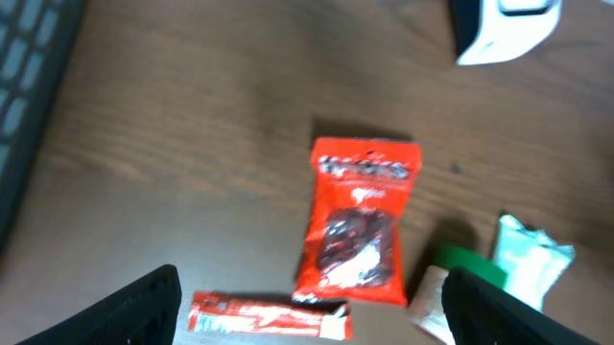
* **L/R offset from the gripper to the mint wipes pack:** 242 millimetres right.
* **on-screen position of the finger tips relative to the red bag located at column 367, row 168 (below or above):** Below.
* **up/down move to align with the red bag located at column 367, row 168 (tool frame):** 56 millimetres down.
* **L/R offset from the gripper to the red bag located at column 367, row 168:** 56 millimetres right.
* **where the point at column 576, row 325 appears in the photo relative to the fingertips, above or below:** Below.
